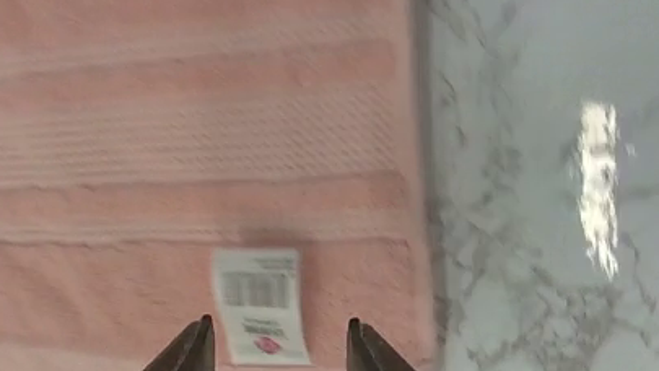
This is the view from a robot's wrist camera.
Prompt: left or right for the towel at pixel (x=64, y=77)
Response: left

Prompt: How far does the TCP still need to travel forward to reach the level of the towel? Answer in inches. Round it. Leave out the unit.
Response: 5

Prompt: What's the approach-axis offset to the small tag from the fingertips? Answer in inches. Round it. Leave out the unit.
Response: 2

